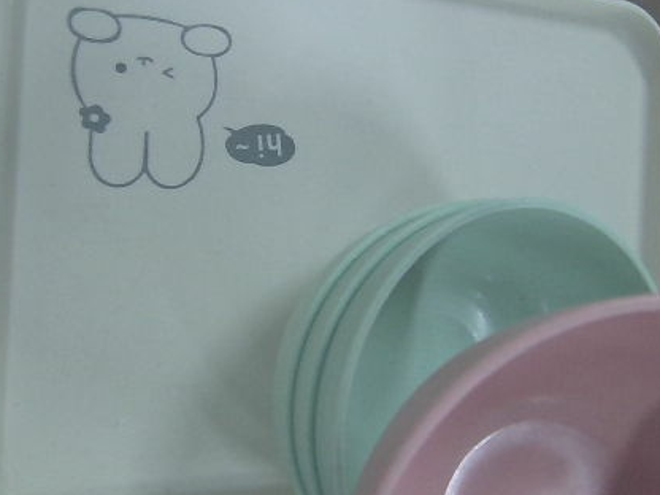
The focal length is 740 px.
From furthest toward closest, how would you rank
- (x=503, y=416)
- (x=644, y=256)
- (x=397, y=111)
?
(x=644, y=256), (x=397, y=111), (x=503, y=416)

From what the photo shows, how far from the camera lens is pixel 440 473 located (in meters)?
0.21

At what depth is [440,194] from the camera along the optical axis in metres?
0.32

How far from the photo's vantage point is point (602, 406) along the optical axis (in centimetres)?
21.9

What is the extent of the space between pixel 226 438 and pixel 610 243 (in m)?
0.15

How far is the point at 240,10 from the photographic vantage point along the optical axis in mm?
279

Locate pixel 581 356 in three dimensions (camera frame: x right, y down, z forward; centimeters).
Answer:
(6.7, 2.9, 20.3)

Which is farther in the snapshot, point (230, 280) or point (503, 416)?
point (230, 280)

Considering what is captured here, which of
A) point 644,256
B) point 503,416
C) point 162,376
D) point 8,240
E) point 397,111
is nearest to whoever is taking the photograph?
point 503,416

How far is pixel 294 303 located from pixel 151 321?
0.06 meters

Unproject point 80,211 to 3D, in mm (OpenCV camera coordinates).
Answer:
(-88, -13, 256)

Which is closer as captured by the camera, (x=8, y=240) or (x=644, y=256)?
(x=8, y=240)

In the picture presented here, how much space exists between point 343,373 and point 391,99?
0.460 ft

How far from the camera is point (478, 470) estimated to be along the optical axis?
22.2 centimetres

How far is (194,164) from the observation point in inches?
10.76

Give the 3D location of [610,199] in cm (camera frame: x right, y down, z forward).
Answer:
(13.3, -2.3, 35.9)

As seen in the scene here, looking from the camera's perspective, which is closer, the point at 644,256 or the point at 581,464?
the point at 581,464

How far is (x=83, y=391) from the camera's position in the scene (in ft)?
0.85

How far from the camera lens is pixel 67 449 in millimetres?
257

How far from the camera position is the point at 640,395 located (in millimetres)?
217

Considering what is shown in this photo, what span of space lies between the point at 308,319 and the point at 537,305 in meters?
0.10
